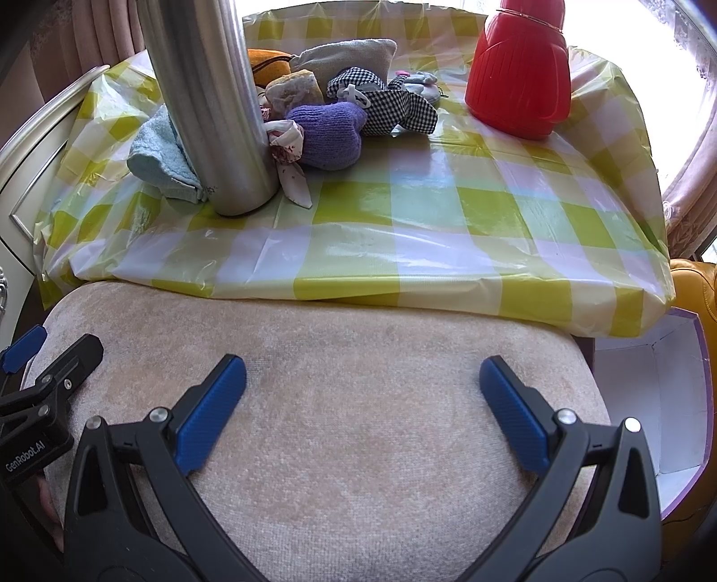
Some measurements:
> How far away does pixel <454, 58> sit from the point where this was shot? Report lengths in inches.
16.0 in
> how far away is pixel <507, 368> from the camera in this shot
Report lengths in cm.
9.4 cm
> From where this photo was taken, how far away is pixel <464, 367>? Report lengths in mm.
112 mm
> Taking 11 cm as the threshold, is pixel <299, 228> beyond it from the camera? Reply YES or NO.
YES
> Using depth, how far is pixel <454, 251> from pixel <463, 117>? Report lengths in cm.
25.3 cm
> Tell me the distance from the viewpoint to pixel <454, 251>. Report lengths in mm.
159 mm
